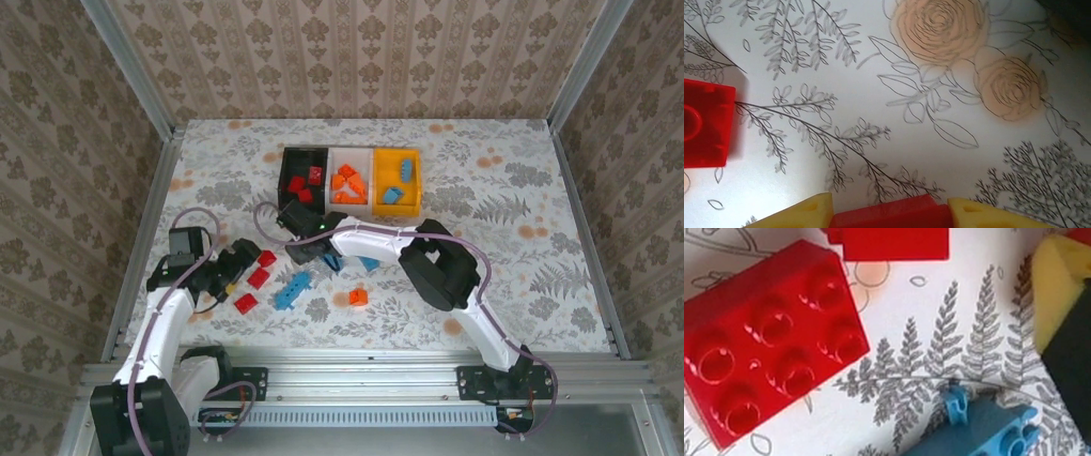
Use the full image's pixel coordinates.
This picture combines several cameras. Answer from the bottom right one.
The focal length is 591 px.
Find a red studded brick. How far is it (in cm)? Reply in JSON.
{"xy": [758, 340], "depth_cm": 14.0}
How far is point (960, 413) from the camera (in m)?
0.209
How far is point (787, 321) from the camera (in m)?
0.142
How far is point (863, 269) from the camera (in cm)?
18.0
